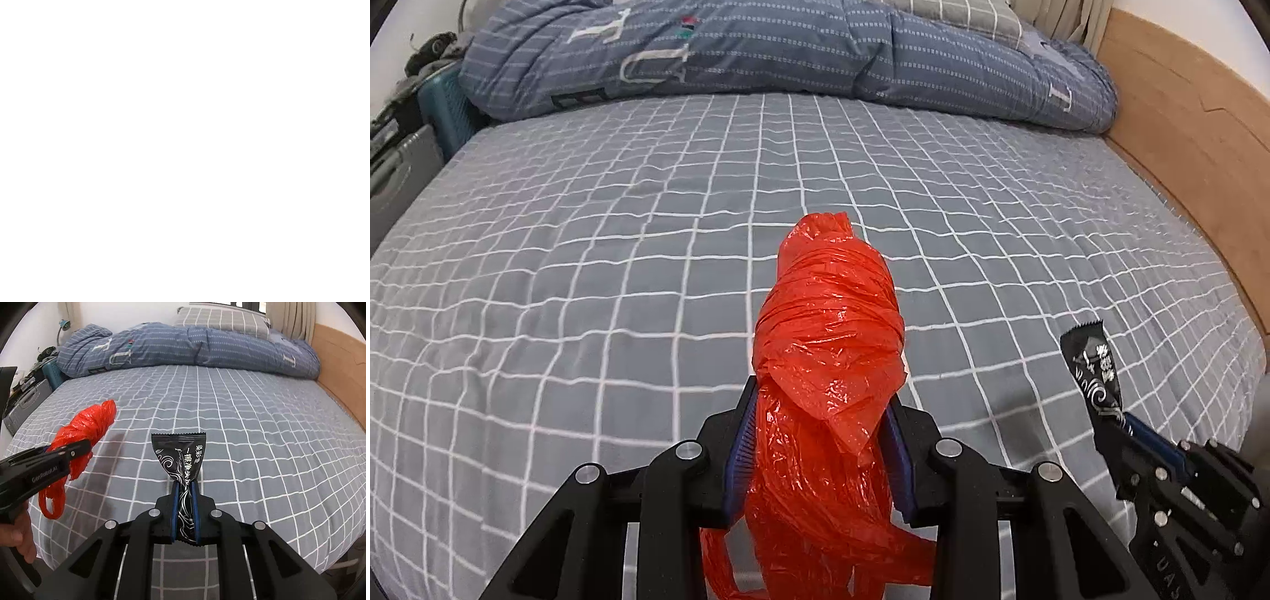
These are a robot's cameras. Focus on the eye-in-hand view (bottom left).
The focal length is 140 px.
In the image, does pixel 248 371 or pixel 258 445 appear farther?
pixel 248 371

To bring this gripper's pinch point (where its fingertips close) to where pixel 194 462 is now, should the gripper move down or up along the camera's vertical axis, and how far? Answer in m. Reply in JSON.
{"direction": "up", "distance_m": 0.026}

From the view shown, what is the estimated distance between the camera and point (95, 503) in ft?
0.55

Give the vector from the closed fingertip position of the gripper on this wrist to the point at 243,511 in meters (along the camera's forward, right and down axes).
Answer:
(0.035, 0.074, 0.042)

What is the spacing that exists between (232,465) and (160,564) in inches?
6.93

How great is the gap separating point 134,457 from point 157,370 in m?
0.52

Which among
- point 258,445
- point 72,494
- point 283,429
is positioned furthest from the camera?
point 283,429

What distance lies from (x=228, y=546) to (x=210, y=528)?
0.02 m

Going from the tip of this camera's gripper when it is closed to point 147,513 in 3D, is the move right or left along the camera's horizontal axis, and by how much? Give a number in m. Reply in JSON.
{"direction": "left", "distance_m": 0.023}

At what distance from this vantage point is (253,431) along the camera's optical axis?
27.1 centimetres

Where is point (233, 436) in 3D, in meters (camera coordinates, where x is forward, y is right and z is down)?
(0.260, 0.091, -0.029)

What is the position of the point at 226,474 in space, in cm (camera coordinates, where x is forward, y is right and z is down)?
(20.5, 6.0, 3.5)

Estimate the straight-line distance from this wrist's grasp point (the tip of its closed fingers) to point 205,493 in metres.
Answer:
0.07

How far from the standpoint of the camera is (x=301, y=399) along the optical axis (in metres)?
0.44

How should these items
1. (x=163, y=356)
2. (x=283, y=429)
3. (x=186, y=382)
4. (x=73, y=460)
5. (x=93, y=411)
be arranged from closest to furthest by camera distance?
1. (x=73, y=460)
2. (x=93, y=411)
3. (x=283, y=429)
4. (x=186, y=382)
5. (x=163, y=356)

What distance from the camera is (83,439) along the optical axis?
5.21 inches

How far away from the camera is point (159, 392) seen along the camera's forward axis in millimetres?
406

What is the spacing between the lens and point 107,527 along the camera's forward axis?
0.06 meters

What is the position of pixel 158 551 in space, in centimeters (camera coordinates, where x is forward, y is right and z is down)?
(12.7, -3.2, 11.2)

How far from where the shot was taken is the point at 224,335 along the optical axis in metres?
0.50

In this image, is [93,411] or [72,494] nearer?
[93,411]

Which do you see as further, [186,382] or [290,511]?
[186,382]

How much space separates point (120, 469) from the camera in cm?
21.2

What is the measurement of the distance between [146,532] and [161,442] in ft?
0.32

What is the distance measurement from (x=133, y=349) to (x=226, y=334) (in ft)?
1.59

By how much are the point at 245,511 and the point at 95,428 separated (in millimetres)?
222

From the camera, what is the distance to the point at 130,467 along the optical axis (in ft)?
0.70
